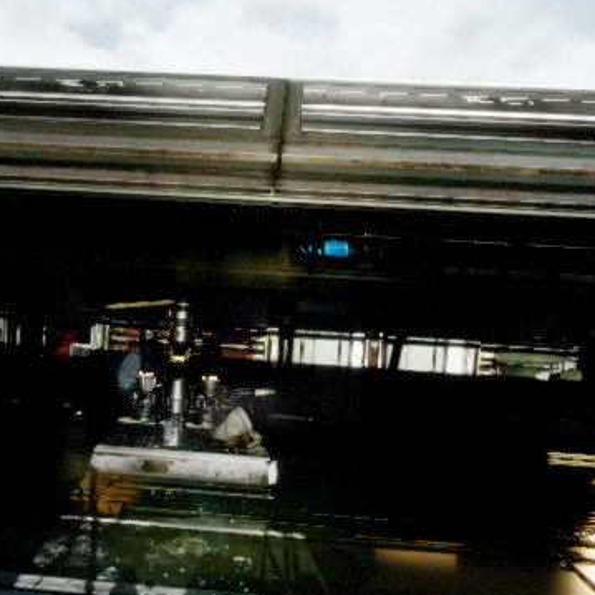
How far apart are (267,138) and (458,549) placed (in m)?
5.84

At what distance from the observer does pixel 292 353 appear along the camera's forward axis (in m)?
10.3

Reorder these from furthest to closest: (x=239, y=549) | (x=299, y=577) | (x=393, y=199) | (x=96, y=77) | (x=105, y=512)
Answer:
(x=105, y=512), (x=239, y=549), (x=299, y=577), (x=96, y=77), (x=393, y=199)

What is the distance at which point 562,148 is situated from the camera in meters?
2.65

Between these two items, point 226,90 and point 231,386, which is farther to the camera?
point 231,386

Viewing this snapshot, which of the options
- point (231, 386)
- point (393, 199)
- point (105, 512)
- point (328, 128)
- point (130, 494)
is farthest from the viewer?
point (231, 386)

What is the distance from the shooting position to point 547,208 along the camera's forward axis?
7.42ft

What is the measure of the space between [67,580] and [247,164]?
14.9 ft

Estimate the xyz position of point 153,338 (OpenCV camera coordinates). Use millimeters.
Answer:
(-2461, 704, 8736)

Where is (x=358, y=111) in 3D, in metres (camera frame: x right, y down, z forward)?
(0.38, -1.19, 3.54)

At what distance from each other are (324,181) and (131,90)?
3.12m

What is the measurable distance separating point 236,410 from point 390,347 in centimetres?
320

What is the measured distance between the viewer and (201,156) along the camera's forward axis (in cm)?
243

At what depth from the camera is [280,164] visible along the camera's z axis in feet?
7.90

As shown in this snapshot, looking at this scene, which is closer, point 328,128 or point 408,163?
point 408,163

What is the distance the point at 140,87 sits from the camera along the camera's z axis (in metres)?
4.77

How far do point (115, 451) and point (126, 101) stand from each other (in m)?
6.33

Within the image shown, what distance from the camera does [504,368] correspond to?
10.4 meters

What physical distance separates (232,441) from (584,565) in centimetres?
525

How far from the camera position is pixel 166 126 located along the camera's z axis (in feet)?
8.61

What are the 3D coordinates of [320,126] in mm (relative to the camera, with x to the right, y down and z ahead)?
(142, -1191, 3827)

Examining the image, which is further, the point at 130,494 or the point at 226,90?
the point at 130,494

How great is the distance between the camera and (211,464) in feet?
27.0
